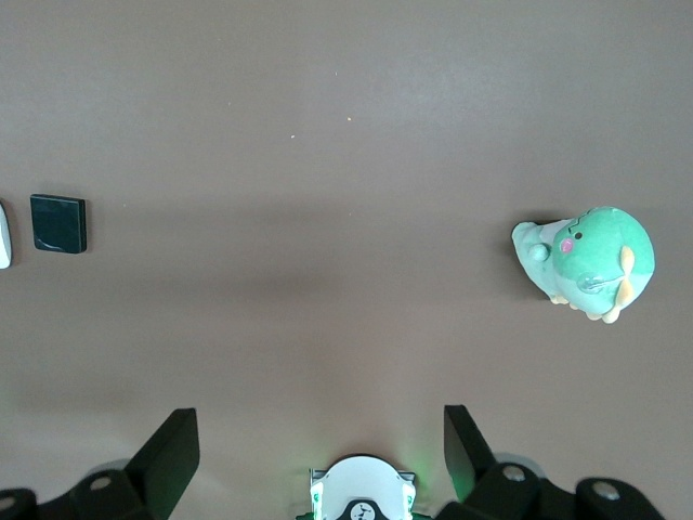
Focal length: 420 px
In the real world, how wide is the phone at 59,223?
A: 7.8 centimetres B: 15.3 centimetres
A
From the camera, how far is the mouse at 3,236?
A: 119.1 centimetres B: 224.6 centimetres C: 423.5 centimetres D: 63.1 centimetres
D
